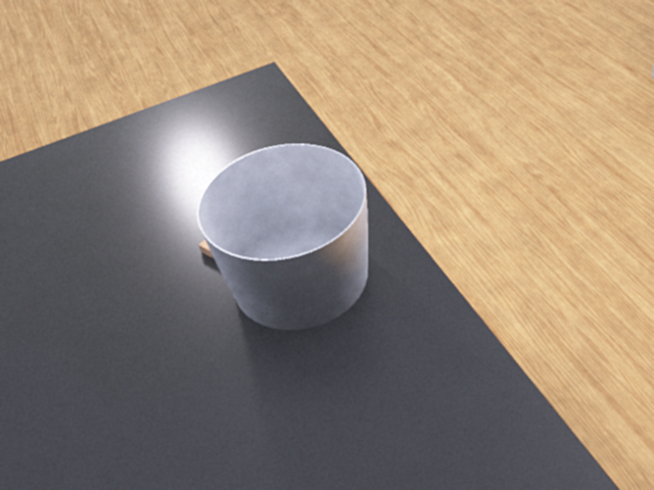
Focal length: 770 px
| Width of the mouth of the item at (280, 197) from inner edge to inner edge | 18.4cm |
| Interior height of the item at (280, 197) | 12.2cm |
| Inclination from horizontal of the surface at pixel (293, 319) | 84 deg |
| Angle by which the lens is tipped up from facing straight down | 45 deg |
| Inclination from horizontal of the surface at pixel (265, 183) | 85 deg |
